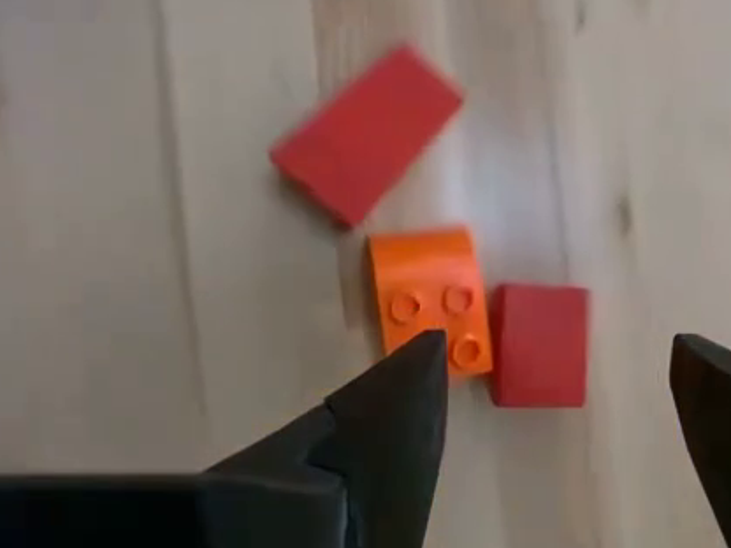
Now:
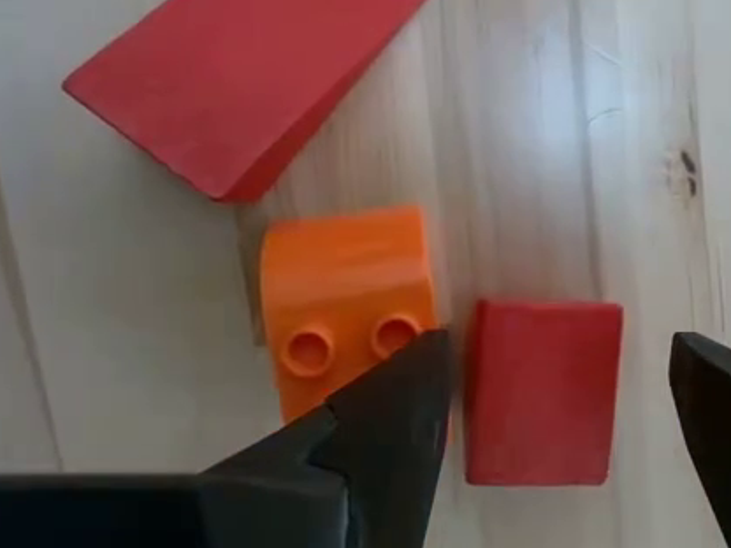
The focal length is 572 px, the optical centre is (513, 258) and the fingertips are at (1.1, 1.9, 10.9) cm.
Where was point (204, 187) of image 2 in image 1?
[344, 213]
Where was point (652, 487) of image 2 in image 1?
[612, 404]
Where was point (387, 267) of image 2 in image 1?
[452, 260]
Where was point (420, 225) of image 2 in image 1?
[469, 236]
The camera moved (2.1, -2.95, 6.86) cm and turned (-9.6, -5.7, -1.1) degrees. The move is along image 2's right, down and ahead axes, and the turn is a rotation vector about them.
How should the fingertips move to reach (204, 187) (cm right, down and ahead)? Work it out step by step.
In image 1: (344, 213)
Lens distortion: small
With the camera's turn undone = (344, 213) rotated by (9.6, 5.7, 1.1) degrees = (402, 114)
Parallax in x = 402 - 204 = 198 px
Pixels from centre = 402 - 513 = -111 px
Depth = (focal length * move right - pixels from centre * move ahead) / parallax = (572 * 2.1 - (-111) * 6.86) / 198 = (1201.2 - (-761.46)) / 198 = 1962.66 / 198 = 9.9 cm
Right of the camera = (x - centre x) * depth / focal length = (204 - 513) * 9.9 / 572 = -5.3 cm
Down from the camera = (y - centre y) * depth / focal length = (187 - 258) * 9.9 / 572 = -1.2 cm
Offset = (right, down, depth) - fingertips = (-5.3, -1.2, 9.9) - (1.1, 1.9, 10.9) = (-6.4, -3.1, -1.0) cm
Between the fingers? no
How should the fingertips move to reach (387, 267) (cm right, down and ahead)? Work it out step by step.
In image 1: (452, 260)
Lens distortion: small
With the camera's turn undone = (452, 260) rotated by (9.6, 5.7, 1.1) degrees = (510, 163)
Parallax in x = 510 - 387 = 123 px
Pixels from centre = 510 - 513 = -3 px
Depth = (focal length * move right - pixels from centre * move ahead) / parallax = (572 * 2.1 - (-3) * 6.86) / 123 = (1201.2 - (-20.58)) / 123 = 1221.78 / 123 = 9.9 cm
Right of the camera = (x - centre x) * depth / focal length = (387 - 513) * 9.9 / 572 = -2.2 cm
Down from the camera = (y - centre y) * depth / focal length = (267 - 258) * 9.9 / 572 = 0.2 cm
Offset = (right, down, depth) - fingertips = (-2.2, 0.2, 9.9) - (1.1, 1.9, 10.9) = (-3.3, -1.7, -1.0) cm
Between the fingers? no
